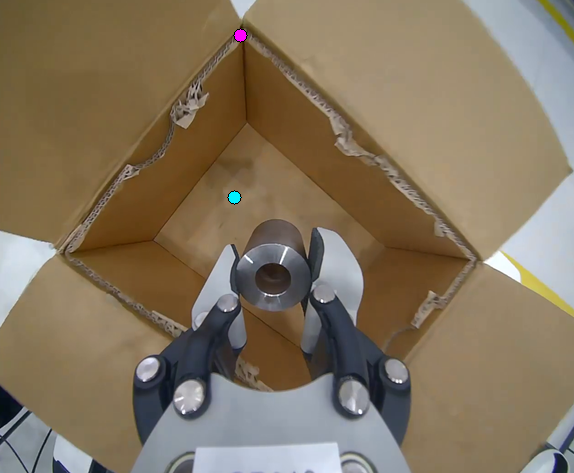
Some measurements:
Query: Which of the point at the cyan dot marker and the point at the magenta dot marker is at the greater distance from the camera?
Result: The point at the cyan dot marker.
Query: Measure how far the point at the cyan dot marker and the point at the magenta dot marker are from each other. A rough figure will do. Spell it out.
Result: Twenty centimetres.
